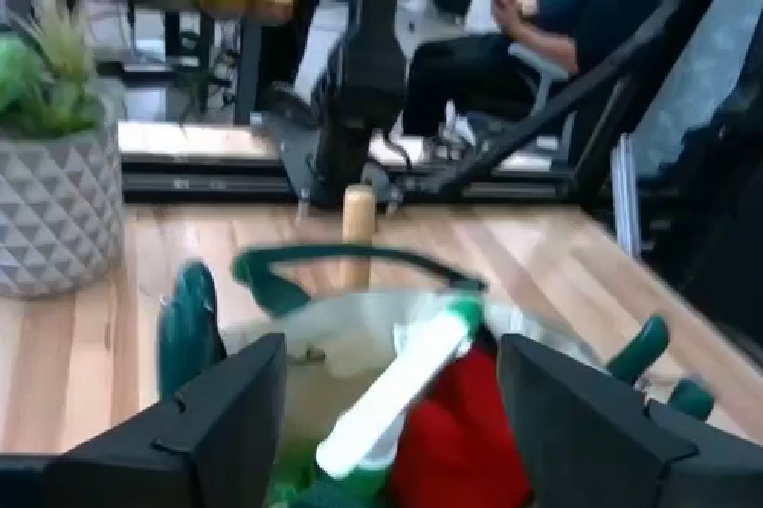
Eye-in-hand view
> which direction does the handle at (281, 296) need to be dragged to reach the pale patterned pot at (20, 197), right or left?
left
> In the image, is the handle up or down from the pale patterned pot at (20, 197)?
down
